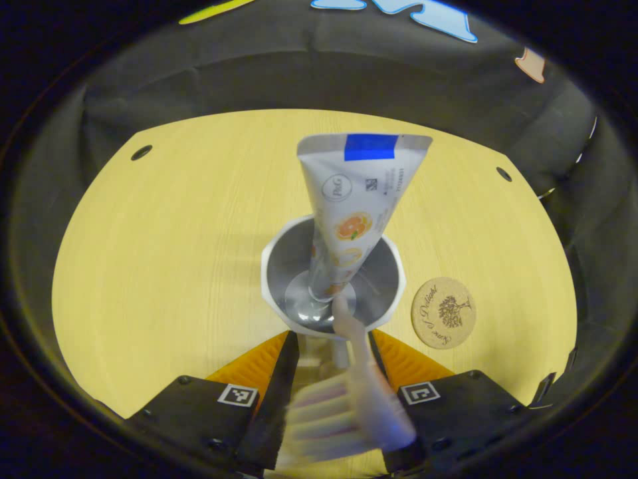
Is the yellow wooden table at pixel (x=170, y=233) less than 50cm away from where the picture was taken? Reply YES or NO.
YES
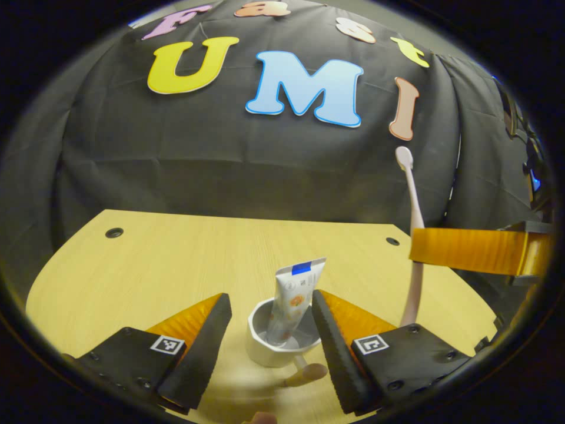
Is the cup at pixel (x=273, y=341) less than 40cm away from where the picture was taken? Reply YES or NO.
YES
